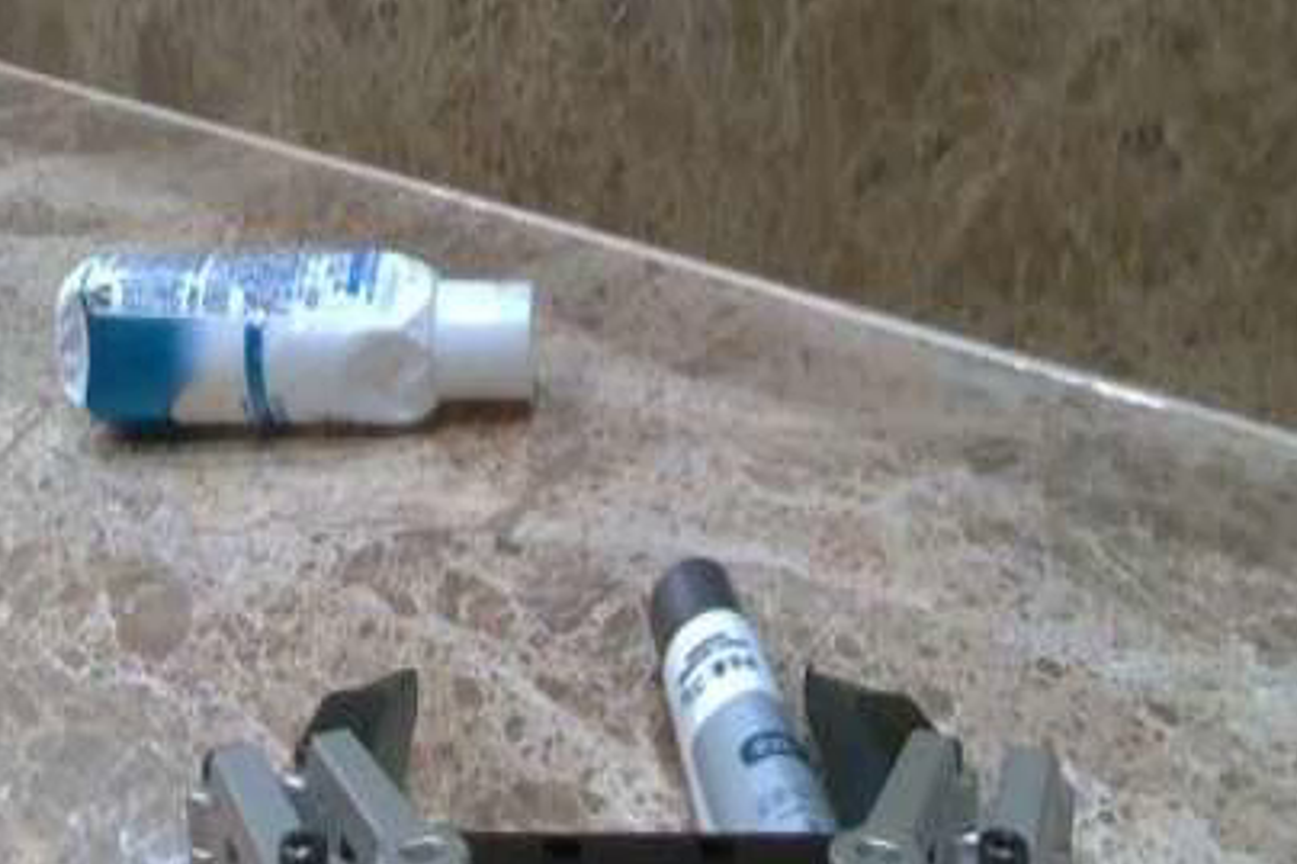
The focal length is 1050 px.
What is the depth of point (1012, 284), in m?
0.31
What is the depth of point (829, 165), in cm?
32.6
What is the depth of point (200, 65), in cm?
47.5
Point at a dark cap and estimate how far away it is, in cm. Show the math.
Pixel: (695, 595)
Edge pixels: (649, 623), (727, 573)
Apparent size = √((727 − 649)² + (623 − 573)²) = 93 px
Real size ≈ 1.9 cm
Distance from the camera = focal length × real size ÷ apparent size = 1050 × 1.9 ÷ 93 = 21.5 cm
